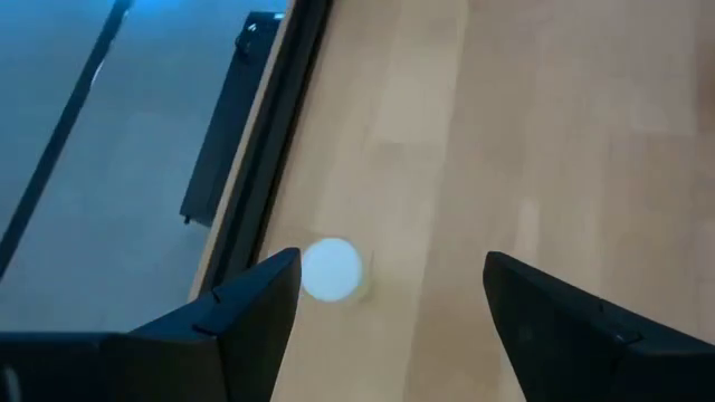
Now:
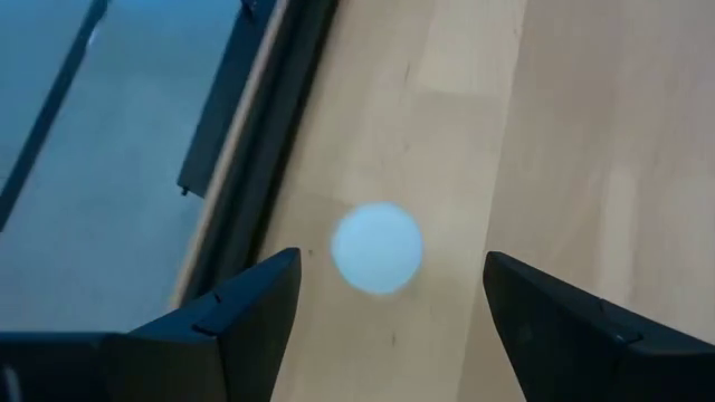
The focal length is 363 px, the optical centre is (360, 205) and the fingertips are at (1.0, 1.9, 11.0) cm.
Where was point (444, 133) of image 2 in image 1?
[393, 176]
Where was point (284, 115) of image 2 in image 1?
[270, 164]
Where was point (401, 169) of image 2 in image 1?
[361, 205]
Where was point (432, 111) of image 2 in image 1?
[385, 158]
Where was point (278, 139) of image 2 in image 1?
[266, 183]
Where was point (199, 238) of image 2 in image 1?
[207, 257]
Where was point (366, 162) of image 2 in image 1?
[335, 200]
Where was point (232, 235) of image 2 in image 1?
[231, 260]
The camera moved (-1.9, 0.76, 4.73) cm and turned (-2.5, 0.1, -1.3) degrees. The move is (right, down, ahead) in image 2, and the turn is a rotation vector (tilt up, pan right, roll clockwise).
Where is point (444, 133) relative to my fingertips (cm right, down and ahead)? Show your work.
Match in image 1: (393, 176)
Lens distortion: small
Without the rotation = (393, 176) rotated by (2.5, -0.1, 1.3) degrees = (393, 161)
Parallax in x = 393 - 444 = -51 px
Pixels from centre = 393 - 360 = 33 px
Depth = (focal length · move right - pixels from centre · move ahead) / parallax = (363 · (-1.9) - 33 · 4.73) / (-51) = (-689.7 - 156.09) / (-51) = -845.79 / (-51) = 16.6 cm
Right of the camera = (x - centre x) · depth / focal length = (444 - 360) · 16.6 / 363 = 3.8 cm
Down from the camera = (y - centre y) · depth / focal length = (133 - 205) · 16.6 / 363 = -3.3 cm
Offset = (right, down, depth) - fingertips = (3.8, -3.3, 16.6) - (1.0, 1.9, 11.0) = (2.8, -5.2, 5.6) cm
Between the fingers? no
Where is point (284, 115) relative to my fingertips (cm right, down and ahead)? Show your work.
Match in image 1: (270, 164)
Lens distortion: small
Without the rotation = (270, 164) rotated by (2.5, -0.1, 1.3) degrees = (270, 146)
Parallax in y = 146 - 115 = 31 px
Pixels from centre = 146 - 205 = -59 px
Depth = (focal length · move down - pixels from centre · move ahead) / parallax = (363 · 0.76 - (-59) · 4.73) / 31 = (275.88 - (-279.07)) / 31 = 554.95 / 31 = 17.9 cm
Right of the camera = (x - centre x) · depth / focal length = (284 - 360) · 17.9 / 363 = -3.7 cm
Down from the camera = (y - centre y) · depth / focal length = (115 - 205) · 17.9 / 363 = -4.4 cm
Offset = (right, down, depth) - fingertips = (-3.7, -4.4, 17.9) - (1.0, 1.9, 11.0) = (-4.7, -6.3, 6.9) cm
Between the fingers? no
